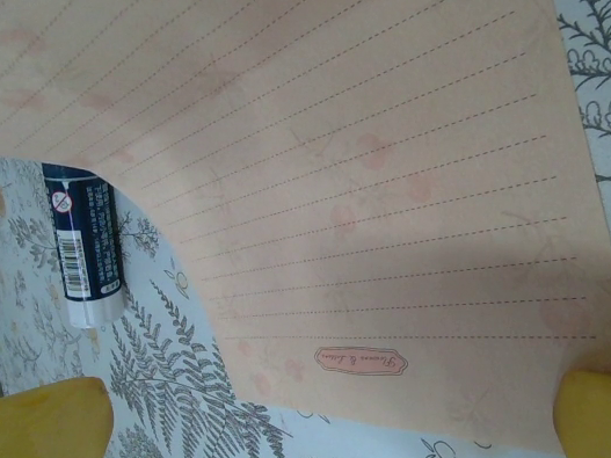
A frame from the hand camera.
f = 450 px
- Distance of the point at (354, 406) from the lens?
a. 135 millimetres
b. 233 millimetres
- a
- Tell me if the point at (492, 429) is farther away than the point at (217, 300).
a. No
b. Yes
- a
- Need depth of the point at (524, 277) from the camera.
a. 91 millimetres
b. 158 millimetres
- a
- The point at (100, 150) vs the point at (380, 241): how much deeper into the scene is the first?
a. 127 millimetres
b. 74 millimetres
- b
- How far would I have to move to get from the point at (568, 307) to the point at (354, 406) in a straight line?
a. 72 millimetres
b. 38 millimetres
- a
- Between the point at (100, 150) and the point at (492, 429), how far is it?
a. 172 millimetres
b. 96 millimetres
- a
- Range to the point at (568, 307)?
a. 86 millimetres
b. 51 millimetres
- a
